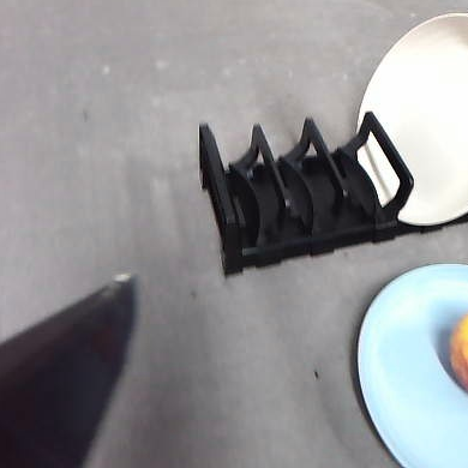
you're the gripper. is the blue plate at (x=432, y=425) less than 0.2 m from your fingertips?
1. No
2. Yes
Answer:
1. No
